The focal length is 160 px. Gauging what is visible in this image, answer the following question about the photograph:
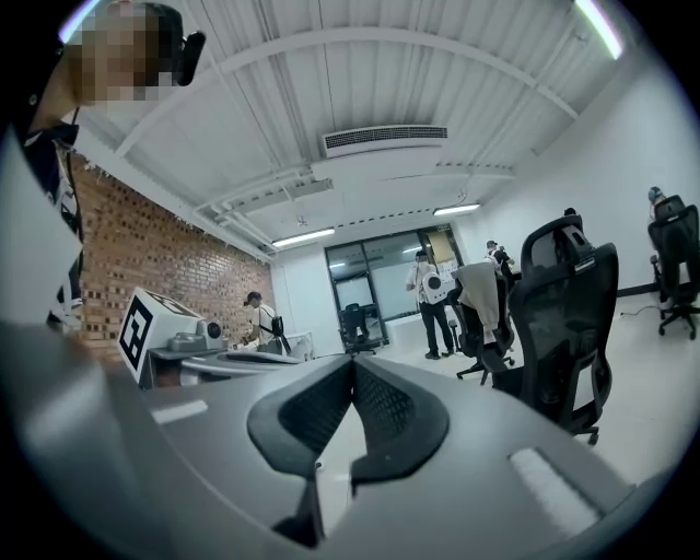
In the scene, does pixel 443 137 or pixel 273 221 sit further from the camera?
pixel 273 221

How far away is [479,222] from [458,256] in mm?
1112

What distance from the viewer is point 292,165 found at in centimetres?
153.1

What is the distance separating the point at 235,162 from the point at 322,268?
2.587 meters

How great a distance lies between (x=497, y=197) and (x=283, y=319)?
557.3cm

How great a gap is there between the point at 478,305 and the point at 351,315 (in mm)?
2326

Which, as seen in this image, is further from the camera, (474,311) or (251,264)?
(251,264)

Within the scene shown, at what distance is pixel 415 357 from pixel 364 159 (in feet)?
9.376

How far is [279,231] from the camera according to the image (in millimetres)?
3177

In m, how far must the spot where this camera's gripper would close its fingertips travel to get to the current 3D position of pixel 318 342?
3.560

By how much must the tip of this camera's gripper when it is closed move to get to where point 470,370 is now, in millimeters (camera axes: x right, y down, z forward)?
(1163, 889, 1212)

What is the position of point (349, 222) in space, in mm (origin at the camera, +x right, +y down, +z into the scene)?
(-130, -1201, 3583)

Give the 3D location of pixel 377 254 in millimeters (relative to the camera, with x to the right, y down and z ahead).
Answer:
(555, -538, 3991)

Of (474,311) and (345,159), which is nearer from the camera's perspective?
(474,311)

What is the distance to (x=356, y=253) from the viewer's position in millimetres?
4025

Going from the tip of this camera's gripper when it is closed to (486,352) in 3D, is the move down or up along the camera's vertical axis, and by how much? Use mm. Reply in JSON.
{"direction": "down", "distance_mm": 361}

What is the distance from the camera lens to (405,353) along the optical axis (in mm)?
2654

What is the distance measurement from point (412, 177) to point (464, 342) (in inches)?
88.54

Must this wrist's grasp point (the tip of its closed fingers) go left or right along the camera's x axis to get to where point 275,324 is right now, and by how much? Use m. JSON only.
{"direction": "left", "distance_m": 1.098}

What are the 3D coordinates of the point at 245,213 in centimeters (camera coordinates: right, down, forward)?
(-163.0, -92.8, 210.2)

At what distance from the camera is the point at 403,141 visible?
4.649 ft

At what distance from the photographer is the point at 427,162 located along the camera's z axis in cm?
177.1

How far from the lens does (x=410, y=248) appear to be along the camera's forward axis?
399.6 centimetres

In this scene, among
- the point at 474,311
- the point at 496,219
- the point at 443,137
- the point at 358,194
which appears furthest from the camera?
the point at 496,219

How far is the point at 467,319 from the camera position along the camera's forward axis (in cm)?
122.9

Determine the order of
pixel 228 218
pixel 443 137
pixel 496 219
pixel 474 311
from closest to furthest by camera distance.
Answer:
1. pixel 474 311
2. pixel 443 137
3. pixel 228 218
4. pixel 496 219

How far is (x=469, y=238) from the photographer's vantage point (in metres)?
3.611
